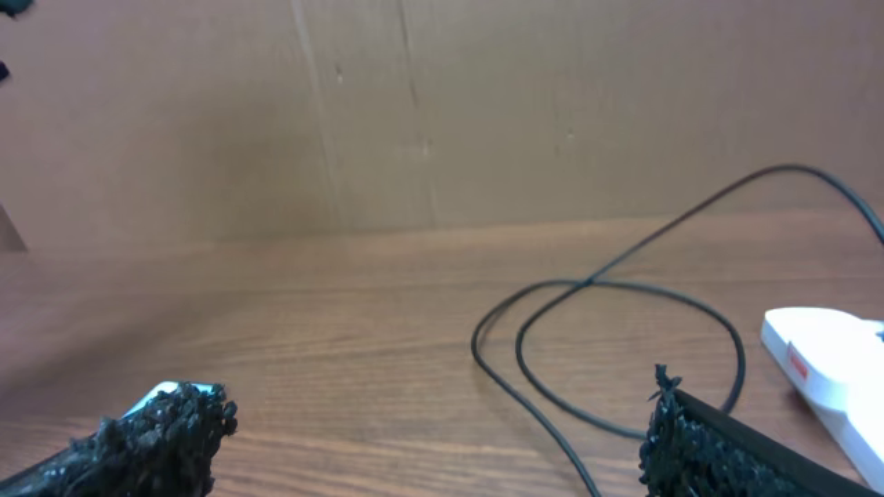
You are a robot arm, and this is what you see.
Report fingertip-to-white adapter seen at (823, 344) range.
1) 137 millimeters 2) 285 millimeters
2)
